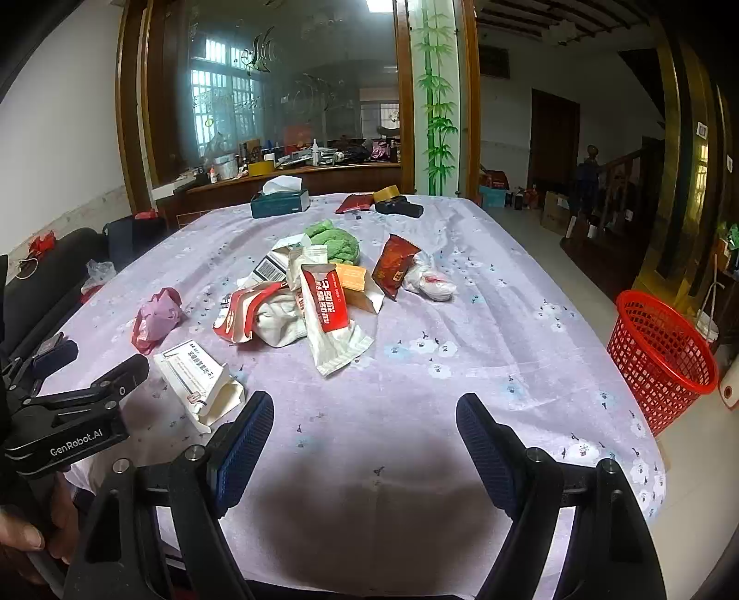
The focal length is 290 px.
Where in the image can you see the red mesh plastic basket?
(660, 356)

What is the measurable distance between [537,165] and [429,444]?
4.918 m

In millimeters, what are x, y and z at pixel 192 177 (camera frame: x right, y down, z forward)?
(-800, -664, 1023)

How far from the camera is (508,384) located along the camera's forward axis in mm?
213

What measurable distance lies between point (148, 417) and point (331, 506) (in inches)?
7.16

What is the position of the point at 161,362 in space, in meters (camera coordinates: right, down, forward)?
(-0.201, 0.043, 0.228)

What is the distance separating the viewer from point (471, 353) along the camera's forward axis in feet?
0.817

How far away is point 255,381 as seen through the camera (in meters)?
0.235

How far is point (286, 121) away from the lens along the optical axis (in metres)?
0.972

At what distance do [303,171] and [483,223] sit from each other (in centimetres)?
69.9

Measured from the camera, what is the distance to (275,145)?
40.22 inches

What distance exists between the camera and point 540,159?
10.940ft

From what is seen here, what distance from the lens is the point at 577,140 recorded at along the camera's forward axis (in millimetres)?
2928

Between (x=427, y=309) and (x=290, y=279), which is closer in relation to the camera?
(x=290, y=279)

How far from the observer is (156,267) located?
487 millimetres

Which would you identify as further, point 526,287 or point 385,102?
point 385,102

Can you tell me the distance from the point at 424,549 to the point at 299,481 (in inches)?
3.51

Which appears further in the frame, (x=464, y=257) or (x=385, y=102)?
(x=385, y=102)
